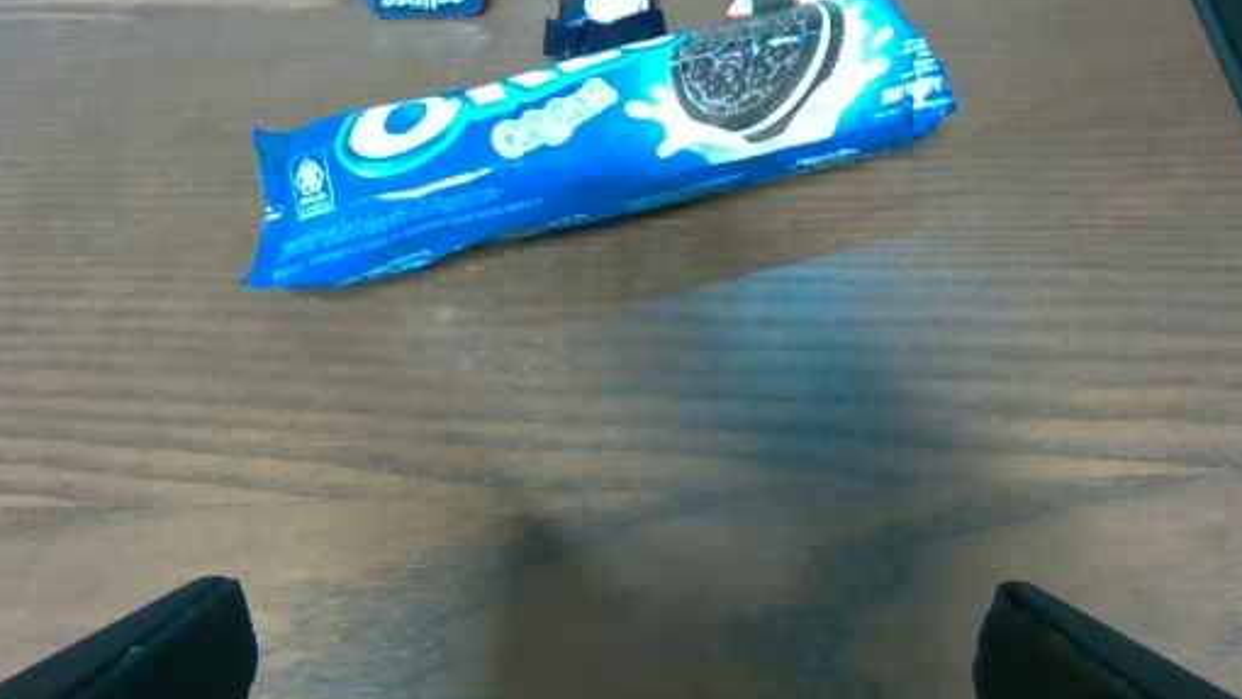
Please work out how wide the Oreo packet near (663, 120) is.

4.0 cm

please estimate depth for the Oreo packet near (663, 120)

19.3 cm

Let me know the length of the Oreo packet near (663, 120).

17.0 cm

